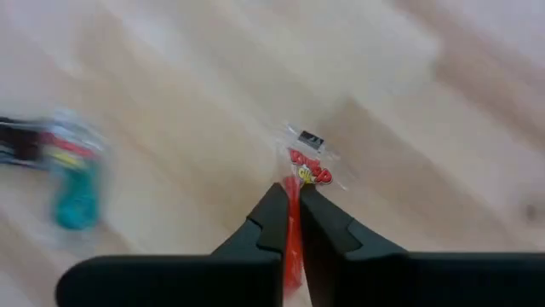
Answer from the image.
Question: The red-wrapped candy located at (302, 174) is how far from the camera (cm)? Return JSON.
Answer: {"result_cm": 13.1}

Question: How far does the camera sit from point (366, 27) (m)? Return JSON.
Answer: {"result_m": 0.124}

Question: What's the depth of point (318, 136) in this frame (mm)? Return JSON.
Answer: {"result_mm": 131}

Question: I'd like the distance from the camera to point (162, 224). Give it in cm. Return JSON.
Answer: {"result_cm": 14.8}

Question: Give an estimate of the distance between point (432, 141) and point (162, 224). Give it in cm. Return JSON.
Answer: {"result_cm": 13.9}

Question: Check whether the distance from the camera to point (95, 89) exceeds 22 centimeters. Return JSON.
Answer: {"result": false}

